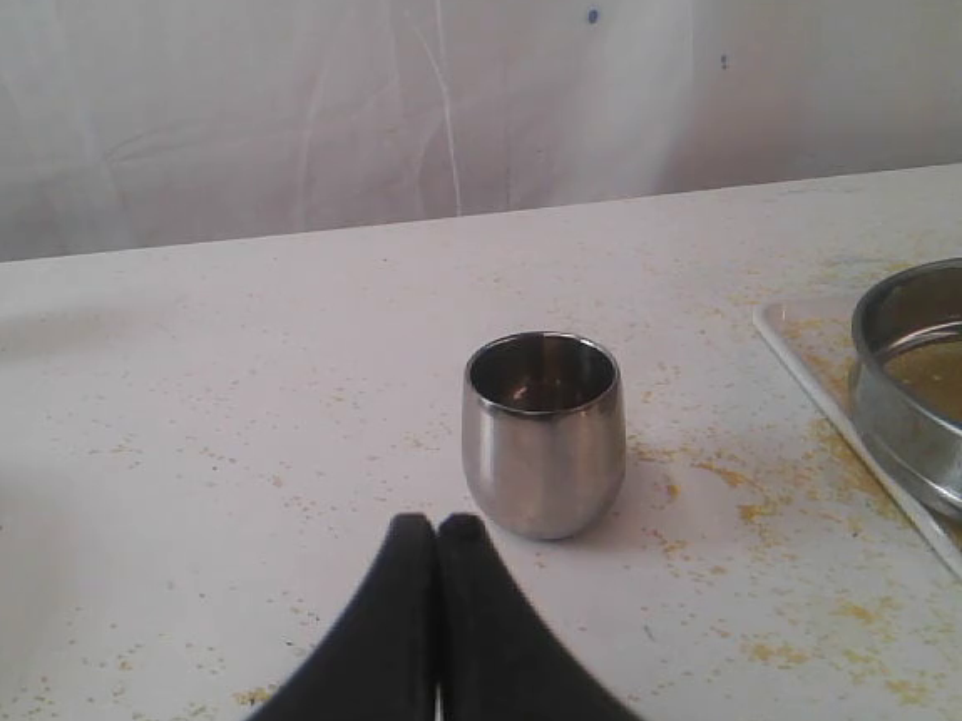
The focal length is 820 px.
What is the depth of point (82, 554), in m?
0.385
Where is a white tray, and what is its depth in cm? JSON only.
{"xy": [807, 332], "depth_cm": 51.1}
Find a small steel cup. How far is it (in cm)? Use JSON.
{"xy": [544, 398], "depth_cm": 39.2}
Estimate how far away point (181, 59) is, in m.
0.722
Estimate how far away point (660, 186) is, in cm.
78.8
